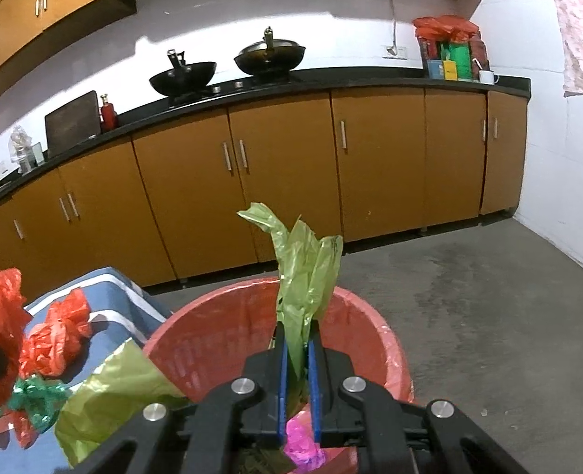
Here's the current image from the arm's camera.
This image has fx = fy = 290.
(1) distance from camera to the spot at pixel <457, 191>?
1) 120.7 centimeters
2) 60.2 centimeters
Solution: 1
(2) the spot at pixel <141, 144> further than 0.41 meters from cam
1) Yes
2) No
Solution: 1
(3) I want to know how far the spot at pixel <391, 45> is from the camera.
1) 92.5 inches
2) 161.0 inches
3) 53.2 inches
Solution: 3
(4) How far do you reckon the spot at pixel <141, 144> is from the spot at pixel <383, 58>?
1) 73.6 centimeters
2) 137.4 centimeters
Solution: 2
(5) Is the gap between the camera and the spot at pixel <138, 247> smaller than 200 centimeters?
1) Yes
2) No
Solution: 1
